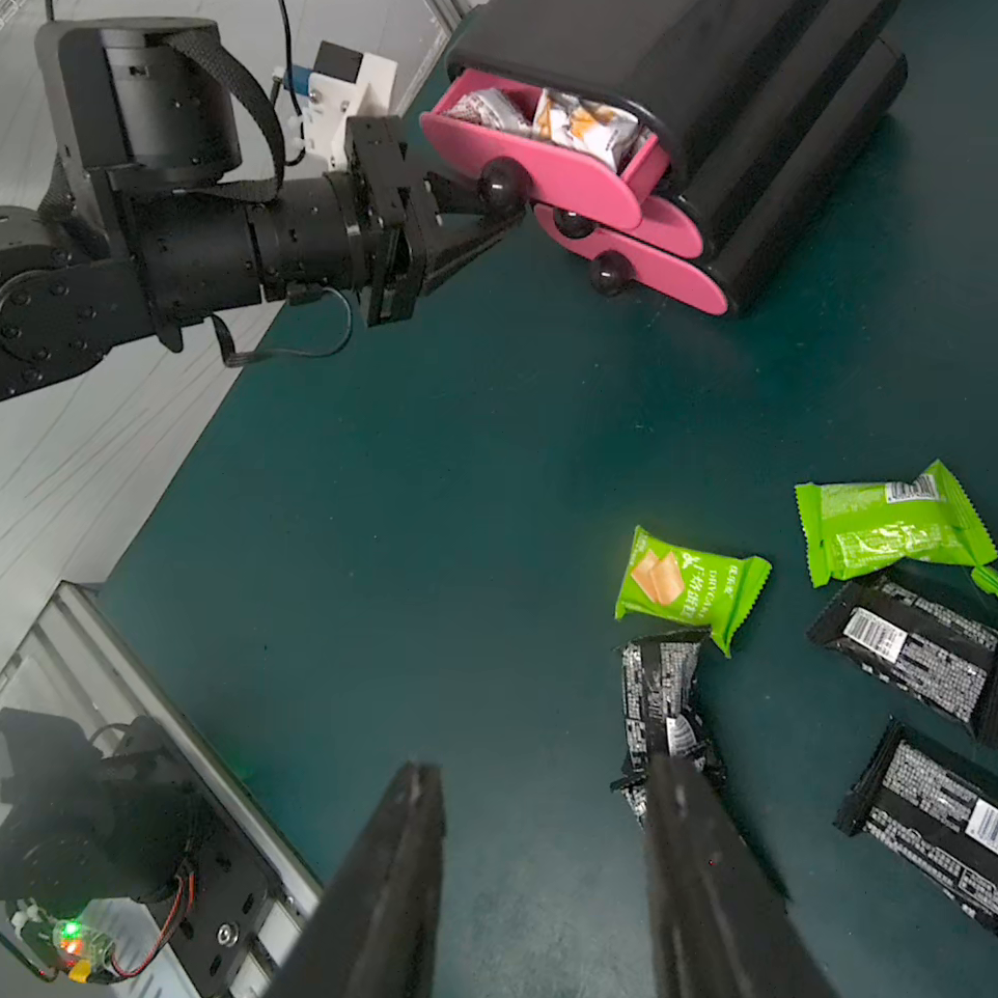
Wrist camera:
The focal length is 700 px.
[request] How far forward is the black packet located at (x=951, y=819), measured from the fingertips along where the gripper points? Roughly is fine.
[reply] 14 cm
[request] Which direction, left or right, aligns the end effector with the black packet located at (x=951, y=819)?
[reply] right
